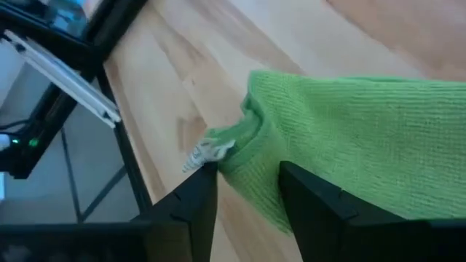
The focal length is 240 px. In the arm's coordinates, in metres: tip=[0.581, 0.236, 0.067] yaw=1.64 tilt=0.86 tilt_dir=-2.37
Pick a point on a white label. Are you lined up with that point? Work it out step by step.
White label: pixel (212, 150)
Going straight down, the gripper lands at: (255, 171)
Error right in the picture ≈ -0.010 m
Error up in the picture ≈ 0.009 m
Picture right, in the arm's axes = (cos(yaw), sin(yaw)) = (cos(1.64), sin(1.64)) = (-0.069, 0.998)
Picture up, in the arm's axes = (-sin(yaw), cos(yaw)) = (-0.998, -0.069)
Move = error right * picture right + error up * picture up = -0.010 * (-0.069, 0.998) + 0.009 * (-0.998, -0.069) = (-0.008, -0.011) m
Target = tip + move = (0.581, 0.236) + (-0.008, -0.011) = (0.573, 0.225) m
Length of the move = sqrt((-0.008)^2 + (-0.011)^2) = 0.014 m
Lined up (within 0.02 m)? 0.014 < 0.02, so yes
